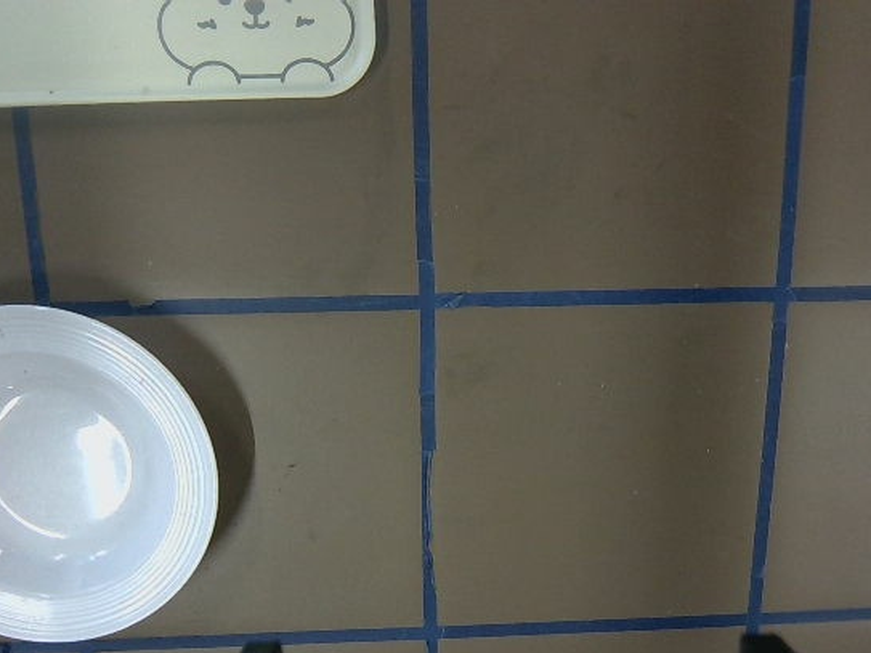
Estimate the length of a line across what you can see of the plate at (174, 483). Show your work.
True size: about 21.6 cm
Opposite edges: (76, 315), (76, 640)
Size in the image = 640 - 315 = 325 px
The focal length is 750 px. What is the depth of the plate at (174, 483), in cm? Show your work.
Depth = focal length * true size / size in the image = 750 * 21.6 / 325 = 49.8 cm
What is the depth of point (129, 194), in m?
0.466
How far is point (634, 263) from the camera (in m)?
0.490
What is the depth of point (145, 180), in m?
0.464
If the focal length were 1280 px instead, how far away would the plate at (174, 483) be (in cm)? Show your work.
Depth = focal length * true size / size in the image = 1280 * 21.6 / 325 = 85.1 cm
